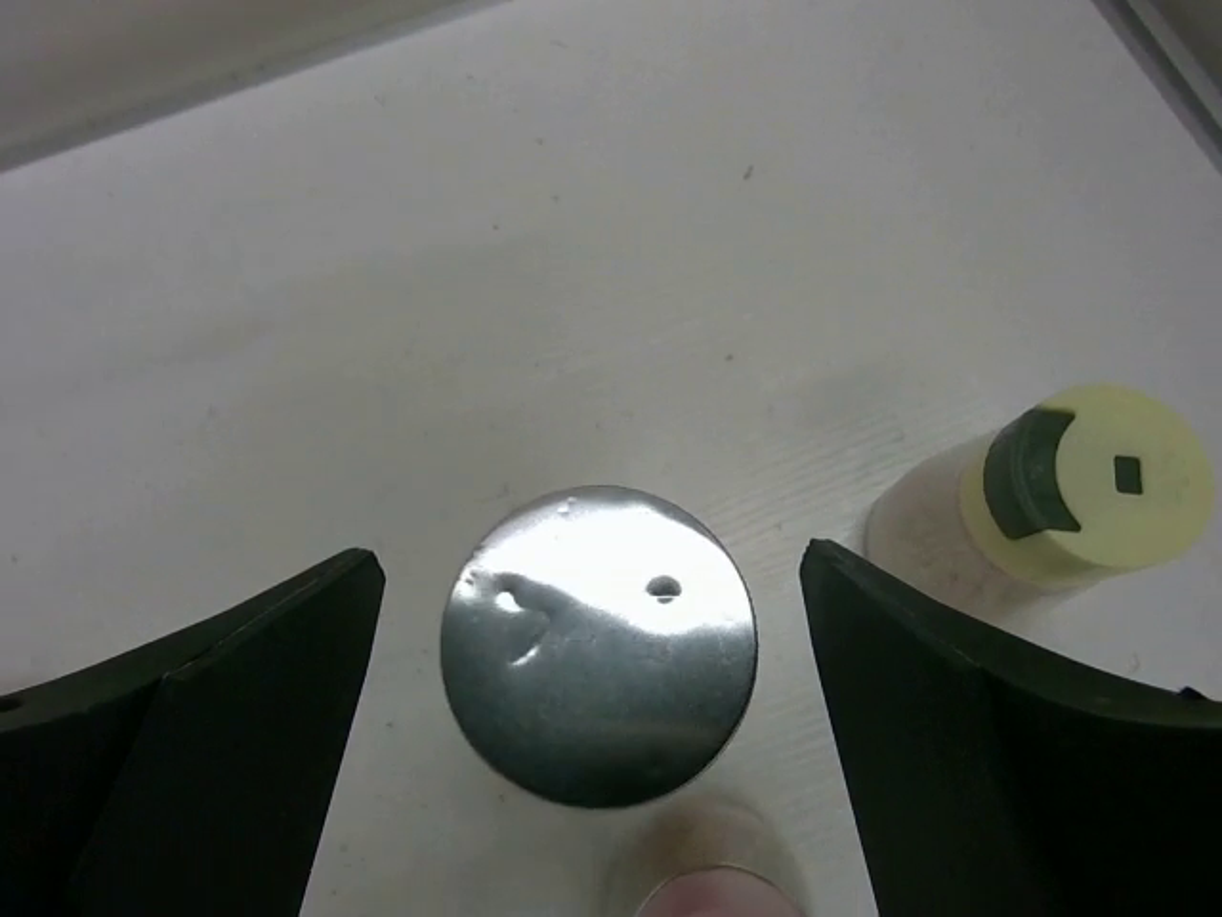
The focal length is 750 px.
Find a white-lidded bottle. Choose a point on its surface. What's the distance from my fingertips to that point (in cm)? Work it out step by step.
Where the fingertips would meet: at (589, 562), depth ≈ 14.9 cm
White-lidded bottle: at (1093, 488), depth ≈ 17.7 cm
Ahead = object depth − fingertip depth = 17.7 − 14.9 = 2.8 cm
Right of the fingertips ≈ 11.9 cm
Down from the fingertips ≈ -1.4 cm
Straight-line distance = √(ahead² + right² + down²) = √(2.8² + 11.9² + (-1.4)²) = 12.3 cm
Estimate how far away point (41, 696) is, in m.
0.079
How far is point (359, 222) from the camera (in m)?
0.337
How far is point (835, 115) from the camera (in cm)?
34.2
